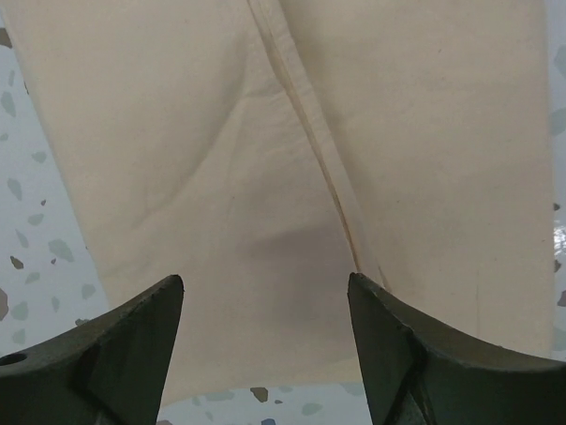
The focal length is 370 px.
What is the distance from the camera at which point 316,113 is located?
193mm

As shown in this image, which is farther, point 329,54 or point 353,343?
point 353,343

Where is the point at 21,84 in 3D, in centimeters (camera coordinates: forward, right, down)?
(24.2, -17.3, -8.4)

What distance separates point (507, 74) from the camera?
17.9 cm

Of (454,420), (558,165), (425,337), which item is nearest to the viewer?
(454,420)

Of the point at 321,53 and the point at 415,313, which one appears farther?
the point at 321,53

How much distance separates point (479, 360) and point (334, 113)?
154 mm

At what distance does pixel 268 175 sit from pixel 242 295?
0.240ft

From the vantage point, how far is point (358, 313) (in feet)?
0.427

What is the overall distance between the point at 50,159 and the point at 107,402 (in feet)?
0.702

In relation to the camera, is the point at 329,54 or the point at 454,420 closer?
the point at 454,420

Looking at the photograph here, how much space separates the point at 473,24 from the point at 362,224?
114 mm

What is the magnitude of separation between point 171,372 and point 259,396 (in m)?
0.061

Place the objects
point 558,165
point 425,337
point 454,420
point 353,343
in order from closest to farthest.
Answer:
1. point 454,420
2. point 425,337
3. point 558,165
4. point 353,343

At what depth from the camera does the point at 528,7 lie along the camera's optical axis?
17.4cm

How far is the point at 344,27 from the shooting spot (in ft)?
0.620

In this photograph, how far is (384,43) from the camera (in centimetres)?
18.8

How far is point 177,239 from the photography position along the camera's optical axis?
8.51 inches

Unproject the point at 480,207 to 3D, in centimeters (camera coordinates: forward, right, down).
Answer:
(19.1, 10.4, -0.2)

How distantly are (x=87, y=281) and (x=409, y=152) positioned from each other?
225mm

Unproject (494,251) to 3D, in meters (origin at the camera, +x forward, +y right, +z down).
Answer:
(0.192, 0.113, 0.021)

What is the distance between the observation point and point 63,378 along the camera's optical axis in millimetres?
66

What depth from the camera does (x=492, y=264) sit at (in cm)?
19.4
